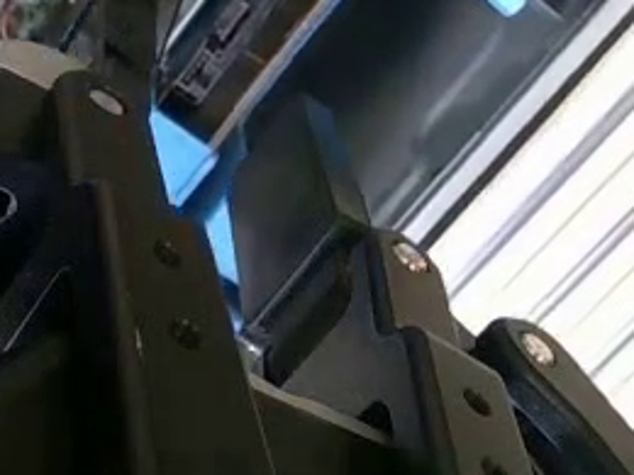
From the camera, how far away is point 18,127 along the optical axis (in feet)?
0.355

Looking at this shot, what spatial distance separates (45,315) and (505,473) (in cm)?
4.5

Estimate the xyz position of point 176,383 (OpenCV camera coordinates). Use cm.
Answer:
(-1.1, 1.1, 7.7)

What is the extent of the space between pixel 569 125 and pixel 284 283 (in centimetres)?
29.8

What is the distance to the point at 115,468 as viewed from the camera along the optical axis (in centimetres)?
7.0

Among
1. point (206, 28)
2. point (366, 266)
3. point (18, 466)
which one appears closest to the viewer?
point (18, 466)

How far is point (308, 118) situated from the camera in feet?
0.487

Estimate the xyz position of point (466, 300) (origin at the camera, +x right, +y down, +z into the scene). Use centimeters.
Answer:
(6.3, 2.6, 43.6)

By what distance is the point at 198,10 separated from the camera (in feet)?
0.721

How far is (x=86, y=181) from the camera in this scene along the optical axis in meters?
0.095

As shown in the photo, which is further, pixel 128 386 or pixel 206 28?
pixel 206 28

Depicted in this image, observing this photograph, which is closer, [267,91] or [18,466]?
[18,466]

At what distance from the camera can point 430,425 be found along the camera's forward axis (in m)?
0.093

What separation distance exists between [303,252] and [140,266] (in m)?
0.046

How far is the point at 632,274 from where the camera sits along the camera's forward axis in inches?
17.33

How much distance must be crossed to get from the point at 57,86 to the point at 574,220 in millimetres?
343

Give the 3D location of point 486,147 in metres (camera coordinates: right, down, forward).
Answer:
(0.037, -0.021, 0.222)

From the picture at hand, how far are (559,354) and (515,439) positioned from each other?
0.029 m

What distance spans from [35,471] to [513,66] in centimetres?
18.7

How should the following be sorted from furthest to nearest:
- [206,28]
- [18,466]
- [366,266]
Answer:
[206,28]
[366,266]
[18,466]

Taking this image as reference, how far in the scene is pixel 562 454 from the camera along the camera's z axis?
11.3cm

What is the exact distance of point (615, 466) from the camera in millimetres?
110
